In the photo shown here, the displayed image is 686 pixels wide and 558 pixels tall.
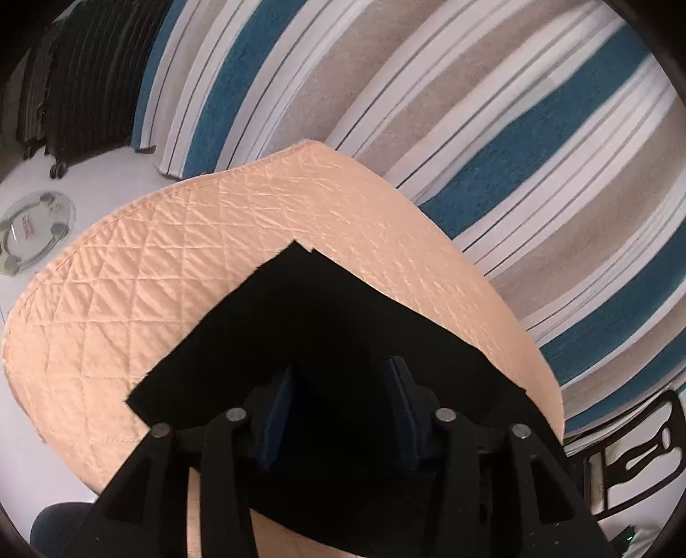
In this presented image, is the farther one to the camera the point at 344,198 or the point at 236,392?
the point at 344,198

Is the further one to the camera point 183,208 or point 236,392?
point 183,208

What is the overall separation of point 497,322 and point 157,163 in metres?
1.02

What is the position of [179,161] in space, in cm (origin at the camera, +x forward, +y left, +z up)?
(60.0, 47.4, 38.6)

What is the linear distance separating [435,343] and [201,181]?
0.25 meters

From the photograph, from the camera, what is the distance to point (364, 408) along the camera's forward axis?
0.451 ft

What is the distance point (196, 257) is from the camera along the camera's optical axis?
142 mm

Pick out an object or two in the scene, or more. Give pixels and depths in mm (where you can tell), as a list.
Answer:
- peach quilted cushion [171, 266]: 128 mm
- round glass scale [34, 228]
- dark ribbed case [86, 73]

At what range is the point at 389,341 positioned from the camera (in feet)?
0.60

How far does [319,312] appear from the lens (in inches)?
6.56

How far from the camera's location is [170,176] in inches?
26.77

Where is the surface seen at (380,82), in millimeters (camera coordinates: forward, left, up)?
(412, -83, 434)

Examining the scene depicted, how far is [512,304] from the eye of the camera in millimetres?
565

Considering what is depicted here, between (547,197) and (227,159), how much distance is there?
786mm

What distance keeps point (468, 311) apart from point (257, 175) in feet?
1.00

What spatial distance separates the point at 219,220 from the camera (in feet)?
0.57

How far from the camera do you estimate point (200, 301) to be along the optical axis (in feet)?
0.41

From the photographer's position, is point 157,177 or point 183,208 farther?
point 157,177
